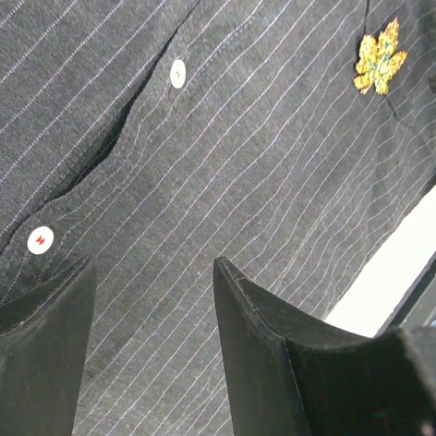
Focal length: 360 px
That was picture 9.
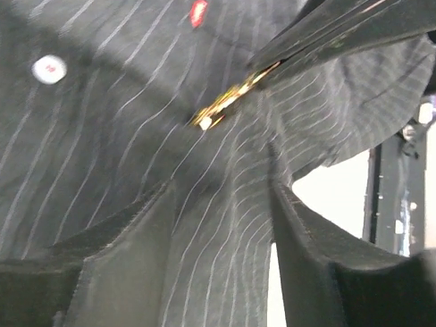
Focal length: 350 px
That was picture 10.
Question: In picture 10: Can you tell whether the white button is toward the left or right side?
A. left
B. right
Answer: A

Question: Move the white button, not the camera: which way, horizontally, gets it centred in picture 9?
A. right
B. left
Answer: A

